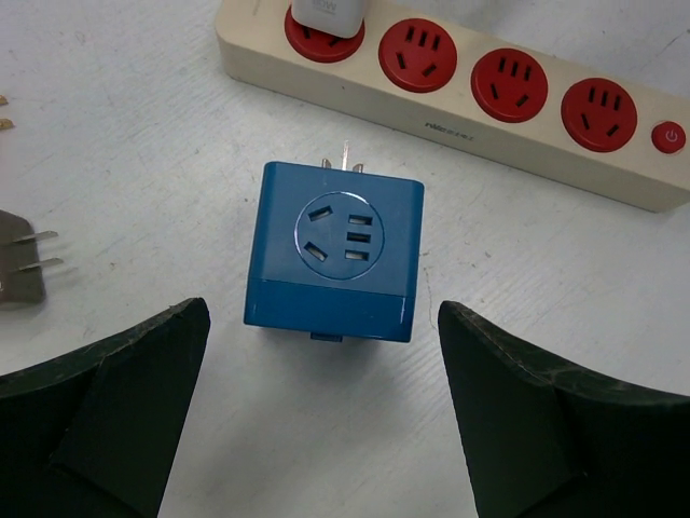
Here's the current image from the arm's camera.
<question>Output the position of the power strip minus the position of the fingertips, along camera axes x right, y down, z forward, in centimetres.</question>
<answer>[13.4, -7.1, 4.5]</answer>
